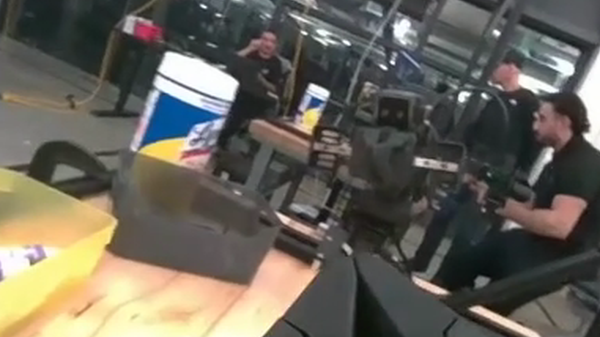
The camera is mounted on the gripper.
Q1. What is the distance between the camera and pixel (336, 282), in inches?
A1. Pixel (336, 282) sits about 3.5in away.

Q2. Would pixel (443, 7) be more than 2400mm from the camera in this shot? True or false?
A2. true

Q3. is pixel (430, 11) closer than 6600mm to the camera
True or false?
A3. true

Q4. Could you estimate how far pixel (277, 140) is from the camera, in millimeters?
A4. That's 2102mm.

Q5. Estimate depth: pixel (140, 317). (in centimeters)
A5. Estimated at 45.6cm.

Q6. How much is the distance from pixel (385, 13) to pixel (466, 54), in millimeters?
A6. Straight line: 807mm.

